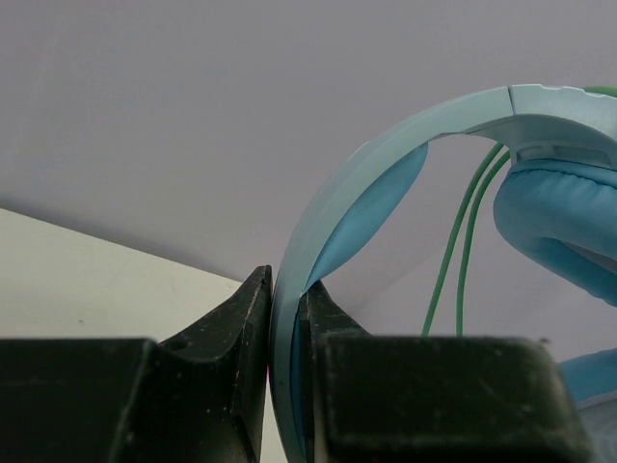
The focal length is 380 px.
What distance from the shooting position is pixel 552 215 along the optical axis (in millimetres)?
135

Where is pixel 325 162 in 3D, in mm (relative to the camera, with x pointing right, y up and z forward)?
(40, 121, 632)

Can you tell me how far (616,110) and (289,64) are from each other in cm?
44.9

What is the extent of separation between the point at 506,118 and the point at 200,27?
444mm

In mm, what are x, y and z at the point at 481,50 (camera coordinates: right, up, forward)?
(258, 264, 536)

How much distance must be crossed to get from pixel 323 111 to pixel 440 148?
22.5 centimetres

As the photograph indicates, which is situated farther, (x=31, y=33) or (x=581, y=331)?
(x=581, y=331)

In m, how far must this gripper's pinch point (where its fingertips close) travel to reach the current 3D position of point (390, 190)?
0.05

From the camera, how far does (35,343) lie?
0.115 feet

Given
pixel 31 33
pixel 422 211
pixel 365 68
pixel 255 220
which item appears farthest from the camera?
pixel 422 211

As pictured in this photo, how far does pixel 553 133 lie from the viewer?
0.13 m

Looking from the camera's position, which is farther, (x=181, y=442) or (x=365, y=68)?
(x=365, y=68)

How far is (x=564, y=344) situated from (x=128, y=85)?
820mm

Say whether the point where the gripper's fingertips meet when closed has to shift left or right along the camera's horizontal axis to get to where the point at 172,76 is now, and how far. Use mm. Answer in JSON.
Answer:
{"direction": "left", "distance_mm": 164}

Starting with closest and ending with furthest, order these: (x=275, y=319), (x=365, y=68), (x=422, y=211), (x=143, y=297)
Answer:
(x=275, y=319) → (x=365, y=68) → (x=143, y=297) → (x=422, y=211)

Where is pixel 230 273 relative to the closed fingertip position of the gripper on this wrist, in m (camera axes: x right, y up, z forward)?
(-0.141, -0.063, 0.640)

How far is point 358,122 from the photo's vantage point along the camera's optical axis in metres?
0.59

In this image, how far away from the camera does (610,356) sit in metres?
0.17

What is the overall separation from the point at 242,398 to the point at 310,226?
0.177ft

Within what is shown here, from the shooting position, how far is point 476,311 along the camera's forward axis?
0.81 m

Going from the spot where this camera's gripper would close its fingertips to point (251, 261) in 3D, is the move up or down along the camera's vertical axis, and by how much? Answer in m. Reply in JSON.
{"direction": "down", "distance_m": 0.038}

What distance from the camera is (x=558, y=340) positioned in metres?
0.68

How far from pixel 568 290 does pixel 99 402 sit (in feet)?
2.76

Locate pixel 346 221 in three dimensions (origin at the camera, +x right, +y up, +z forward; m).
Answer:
(0.014, 0.004, 0.117)

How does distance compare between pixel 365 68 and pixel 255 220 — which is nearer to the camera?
pixel 365 68

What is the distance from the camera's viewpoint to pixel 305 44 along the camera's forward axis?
49.1cm

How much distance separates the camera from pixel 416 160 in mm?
119
